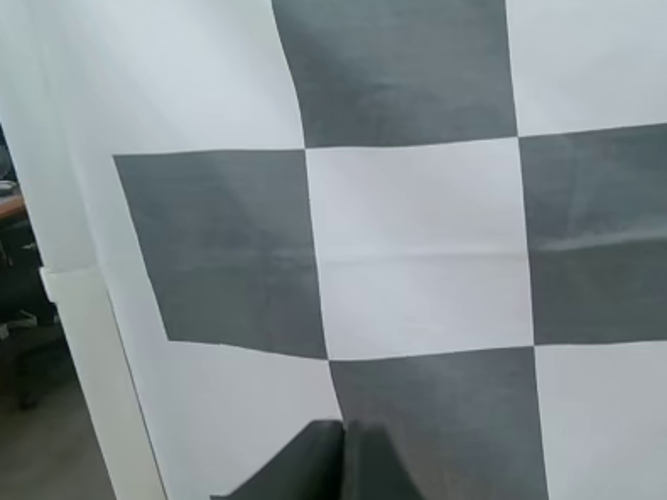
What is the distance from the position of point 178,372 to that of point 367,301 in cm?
18.5

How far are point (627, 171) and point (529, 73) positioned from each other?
95 millimetres

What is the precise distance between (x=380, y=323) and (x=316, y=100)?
16.6cm

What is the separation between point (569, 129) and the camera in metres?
0.435

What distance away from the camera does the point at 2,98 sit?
502 millimetres

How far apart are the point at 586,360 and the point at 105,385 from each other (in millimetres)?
388

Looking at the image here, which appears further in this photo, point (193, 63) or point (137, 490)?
point (137, 490)

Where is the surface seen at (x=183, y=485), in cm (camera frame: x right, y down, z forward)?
(-13.5, 21.5, 60.8)

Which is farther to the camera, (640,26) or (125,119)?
(125,119)

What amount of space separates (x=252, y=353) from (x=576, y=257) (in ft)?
0.850

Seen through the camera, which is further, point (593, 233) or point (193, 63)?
point (193, 63)

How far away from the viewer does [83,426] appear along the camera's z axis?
8.436 feet

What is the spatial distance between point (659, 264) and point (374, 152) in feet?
0.707

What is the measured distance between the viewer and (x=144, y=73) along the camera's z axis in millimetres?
495

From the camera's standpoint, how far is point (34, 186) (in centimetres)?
51.6

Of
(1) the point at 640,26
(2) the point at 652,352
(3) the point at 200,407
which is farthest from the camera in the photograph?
(3) the point at 200,407

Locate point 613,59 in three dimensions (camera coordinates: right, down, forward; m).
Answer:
(0.186, -0.127, 0.421)

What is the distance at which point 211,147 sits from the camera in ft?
1.620

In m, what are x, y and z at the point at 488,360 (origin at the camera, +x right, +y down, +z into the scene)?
(0.115, 0.082, 0.476)

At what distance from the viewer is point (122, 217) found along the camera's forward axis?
1.741ft

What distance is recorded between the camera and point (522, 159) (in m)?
0.443

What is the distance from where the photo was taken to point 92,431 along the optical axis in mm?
2516

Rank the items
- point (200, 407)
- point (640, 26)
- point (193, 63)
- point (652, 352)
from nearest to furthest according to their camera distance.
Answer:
point (640, 26)
point (652, 352)
point (193, 63)
point (200, 407)
